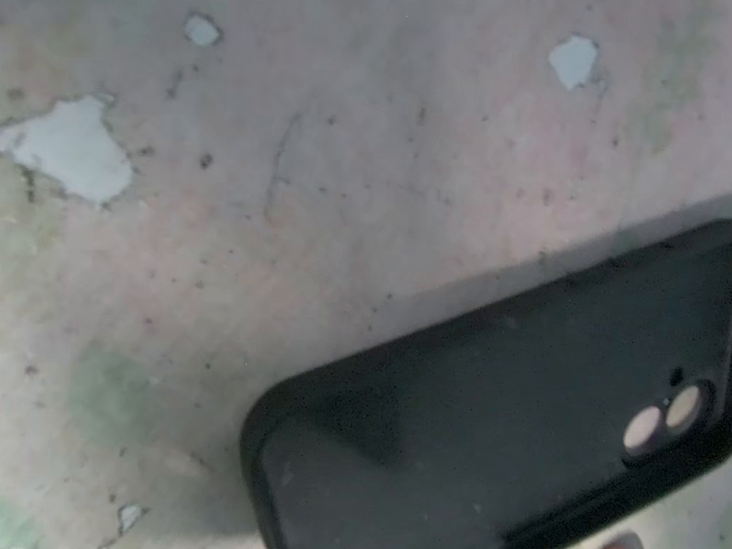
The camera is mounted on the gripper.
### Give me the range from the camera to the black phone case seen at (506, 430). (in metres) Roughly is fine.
Its depth is about 0.12 m.

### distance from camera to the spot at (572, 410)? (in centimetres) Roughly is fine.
Its depth is about 13 cm.

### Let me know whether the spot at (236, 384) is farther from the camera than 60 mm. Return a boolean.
True

